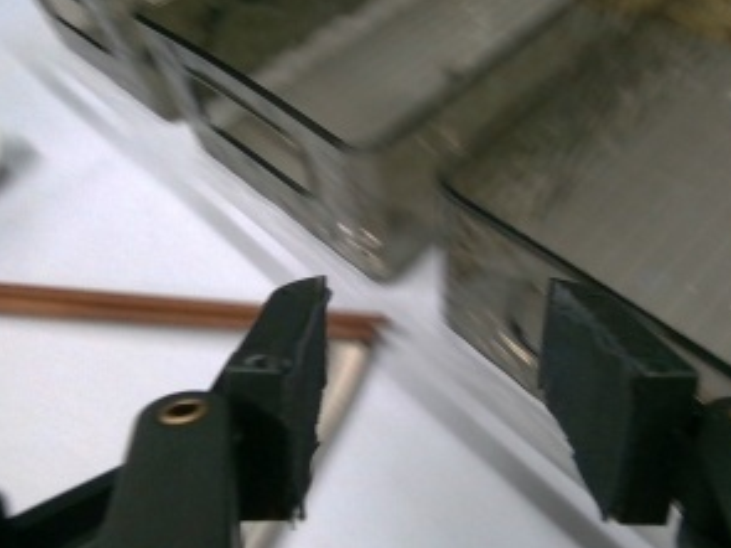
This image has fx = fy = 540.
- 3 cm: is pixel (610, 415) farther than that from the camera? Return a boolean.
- true
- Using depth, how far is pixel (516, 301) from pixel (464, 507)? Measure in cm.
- around 7 cm
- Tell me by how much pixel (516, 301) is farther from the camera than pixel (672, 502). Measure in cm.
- around 9 cm
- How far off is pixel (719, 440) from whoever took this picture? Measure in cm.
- around 6 cm
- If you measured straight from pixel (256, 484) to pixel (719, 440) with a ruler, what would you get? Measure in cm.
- around 6 cm
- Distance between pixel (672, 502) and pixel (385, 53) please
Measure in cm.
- around 31 cm
